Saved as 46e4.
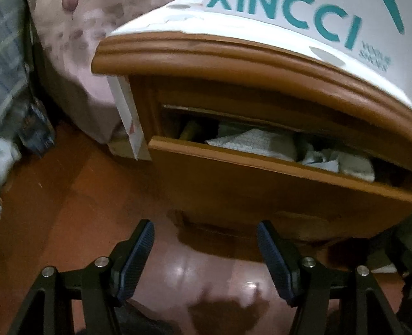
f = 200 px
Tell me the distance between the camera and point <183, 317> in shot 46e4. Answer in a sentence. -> The camera depth at point <183, 317> in shot 46e4 is 391 millimeters.
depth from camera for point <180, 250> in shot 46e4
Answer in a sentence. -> The distance from the camera to point <180, 250> in shot 46e4 is 494 millimeters.
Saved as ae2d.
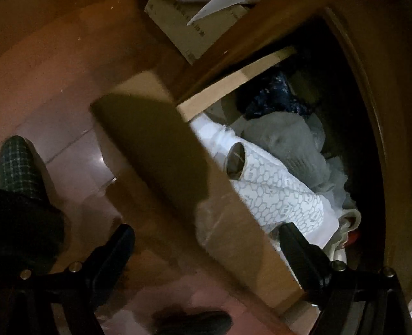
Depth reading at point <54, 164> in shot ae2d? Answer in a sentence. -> Point <54, 164> in shot ae2d lies at roughly 357 millimeters from the camera.
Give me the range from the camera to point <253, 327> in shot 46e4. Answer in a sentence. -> Point <253, 327> in shot 46e4 appears at a camera distance of 374 millimeters.
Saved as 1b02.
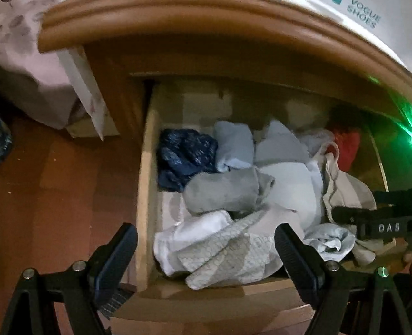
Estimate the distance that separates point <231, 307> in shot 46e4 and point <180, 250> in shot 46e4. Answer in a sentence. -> Measured point to point, point <231, 307> in shot 46e4 and point <180, 250> in shot 46e4 are 205 millimeters apart.
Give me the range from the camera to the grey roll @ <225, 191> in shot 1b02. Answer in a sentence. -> The image puts the grey roll @ <225, 191> in shot 1b02 at a depth of 203 millimeters.
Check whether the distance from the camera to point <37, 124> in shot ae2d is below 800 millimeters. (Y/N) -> Y
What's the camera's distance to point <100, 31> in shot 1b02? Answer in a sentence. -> In camera coordinates, point <100, 31> in shot 1b02 has a depth of 78 millimeters.
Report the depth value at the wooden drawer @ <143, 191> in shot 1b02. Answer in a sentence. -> The camera depth at the wooden drawer @ <143, 191> in shot 1b02 is 200 millimeters.
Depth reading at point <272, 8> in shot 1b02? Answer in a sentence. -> From the look of it, point <272, 8> in shot 1b02 is 81 millimeters from the camera.
